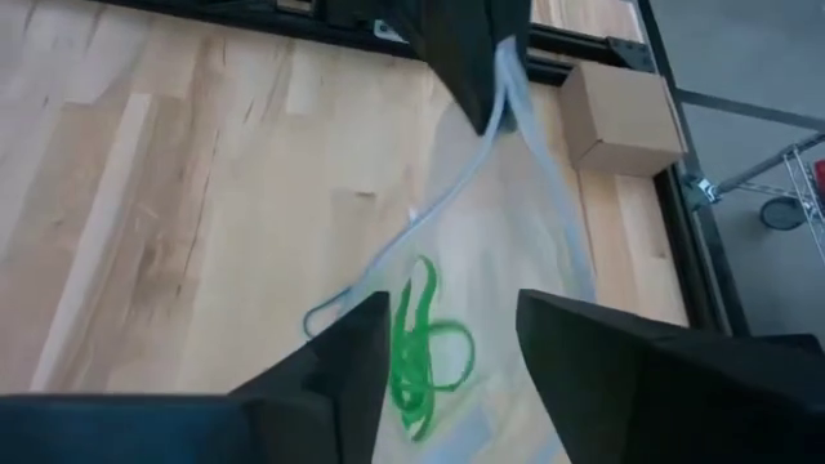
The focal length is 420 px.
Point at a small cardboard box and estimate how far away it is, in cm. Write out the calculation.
Pixel: (623, 135)
Endpoints: (562, 112), (678, 128)
Size in pixels = √((678 - 562)² + (128 - 112)²) = 117 px
Real size ≈ 12.1 cm
Depth = focal length × real size / size in pixels = 420 × 12.1 / 117 = 43.4 cm
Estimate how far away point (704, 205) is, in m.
1.351
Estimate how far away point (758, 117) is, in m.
1.796
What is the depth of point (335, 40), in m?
0.436
